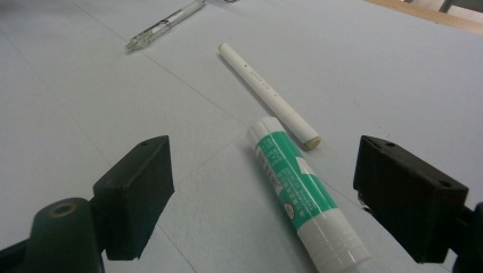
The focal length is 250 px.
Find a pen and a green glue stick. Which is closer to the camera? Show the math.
Pen: pixel (142, 39), depth: about 26.8 cm
Green glue stick: pixel (330, 240), depth: about 11.9 cm
Depths: 11.9 < 26.8
Answer: green glue stick
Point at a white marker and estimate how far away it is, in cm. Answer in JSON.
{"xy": [288, 116], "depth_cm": 19.1}
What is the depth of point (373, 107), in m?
0.212
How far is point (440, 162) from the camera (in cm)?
17.7
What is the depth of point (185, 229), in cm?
14.4
